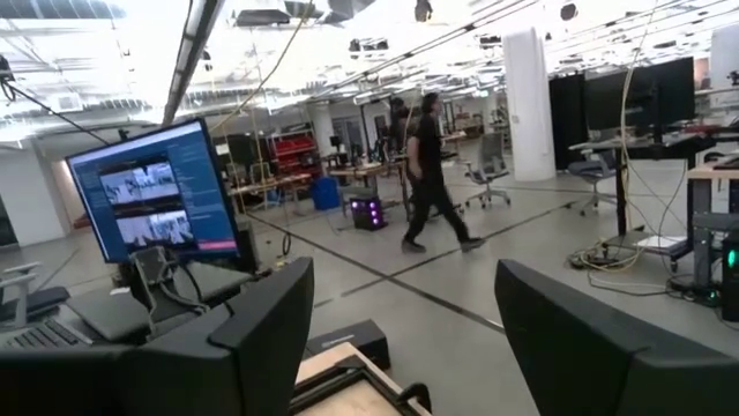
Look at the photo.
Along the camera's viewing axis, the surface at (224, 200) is 111 centimeters out.
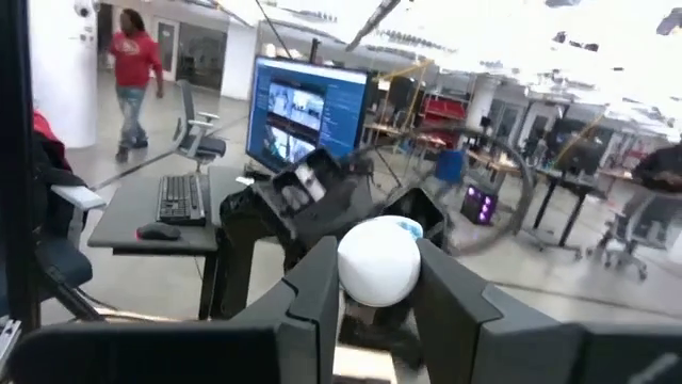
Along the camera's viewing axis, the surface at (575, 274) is 401 centimeters out.
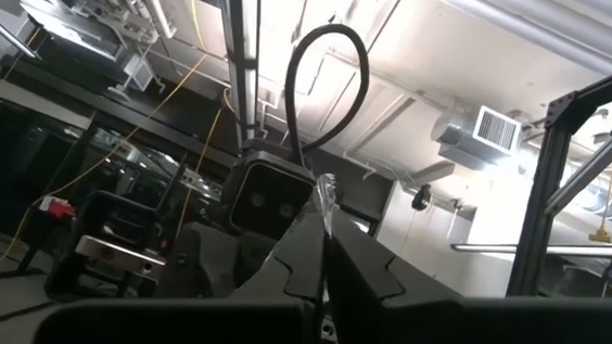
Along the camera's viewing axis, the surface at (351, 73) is 339 centimeters out.
